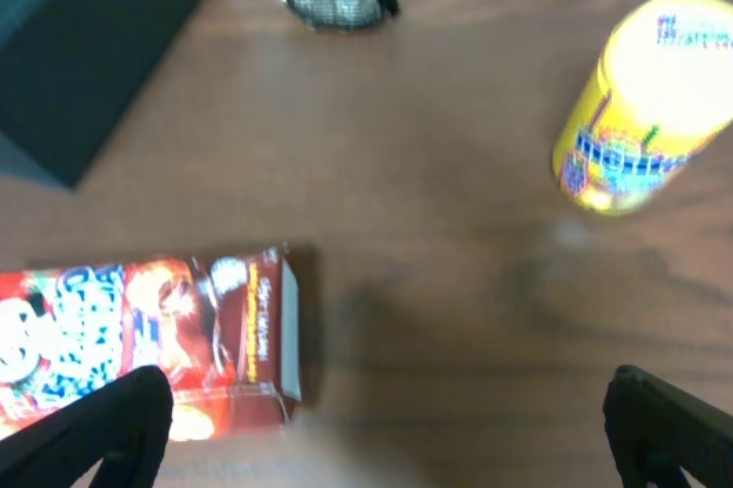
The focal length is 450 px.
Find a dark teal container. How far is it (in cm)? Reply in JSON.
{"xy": [44, 75], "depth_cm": 21.4}
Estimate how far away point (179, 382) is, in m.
0.164
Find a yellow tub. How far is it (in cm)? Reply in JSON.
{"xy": [659, 104], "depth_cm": 16.7}
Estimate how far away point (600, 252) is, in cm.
22.8
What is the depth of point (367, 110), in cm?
27.2
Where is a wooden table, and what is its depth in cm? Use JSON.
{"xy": [418, 228], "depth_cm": 23.6}
